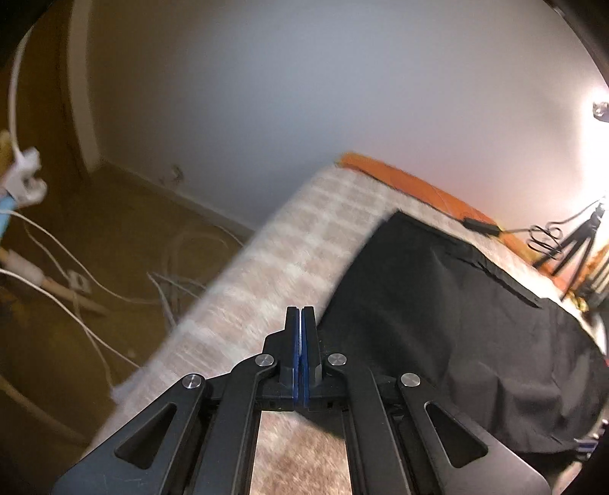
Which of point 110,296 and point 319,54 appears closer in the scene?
point 319,54

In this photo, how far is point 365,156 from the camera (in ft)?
1.214

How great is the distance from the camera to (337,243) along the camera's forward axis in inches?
8.09

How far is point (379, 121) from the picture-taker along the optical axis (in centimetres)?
32.0

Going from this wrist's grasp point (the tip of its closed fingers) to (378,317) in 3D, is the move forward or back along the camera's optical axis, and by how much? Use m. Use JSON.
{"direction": "forward", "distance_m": 0.029}

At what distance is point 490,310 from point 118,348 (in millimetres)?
660

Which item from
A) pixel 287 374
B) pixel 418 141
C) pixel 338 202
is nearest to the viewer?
pixel 287 374

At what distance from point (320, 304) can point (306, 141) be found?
34.1cm

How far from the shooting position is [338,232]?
0.215 m

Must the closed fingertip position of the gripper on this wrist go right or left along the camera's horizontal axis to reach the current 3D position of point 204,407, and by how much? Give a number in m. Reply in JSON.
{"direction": "left", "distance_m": 0.031}

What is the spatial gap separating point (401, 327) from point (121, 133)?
0.989m

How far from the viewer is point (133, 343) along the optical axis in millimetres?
403

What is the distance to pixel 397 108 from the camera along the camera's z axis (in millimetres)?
292

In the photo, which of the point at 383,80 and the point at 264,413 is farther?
the point at 383,80

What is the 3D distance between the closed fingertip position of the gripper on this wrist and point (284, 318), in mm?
25

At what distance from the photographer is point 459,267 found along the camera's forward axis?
0.205m

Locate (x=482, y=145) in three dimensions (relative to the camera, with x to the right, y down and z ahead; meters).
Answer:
(0.284, -0.172, 0.257)

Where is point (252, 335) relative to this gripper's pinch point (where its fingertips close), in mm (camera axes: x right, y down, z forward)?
(-30, 17, 11)

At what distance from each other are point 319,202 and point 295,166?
24.2cm

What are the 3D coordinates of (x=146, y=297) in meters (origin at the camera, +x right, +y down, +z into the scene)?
(-0.377, 0.106, 0.479)

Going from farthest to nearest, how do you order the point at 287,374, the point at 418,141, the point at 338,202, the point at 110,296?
1. the point at 110,296
2. the point at 418,141
3. the point at 338,202
4. the point at 287,374

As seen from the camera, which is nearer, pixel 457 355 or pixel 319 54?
pixel 457 355

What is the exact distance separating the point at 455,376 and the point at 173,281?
58.6 centimetres

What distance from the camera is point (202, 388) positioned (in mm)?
62

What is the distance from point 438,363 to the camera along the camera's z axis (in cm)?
13.8

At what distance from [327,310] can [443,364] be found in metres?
0.100

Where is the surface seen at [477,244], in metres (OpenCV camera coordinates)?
(0.232, -0.014, 0.247)
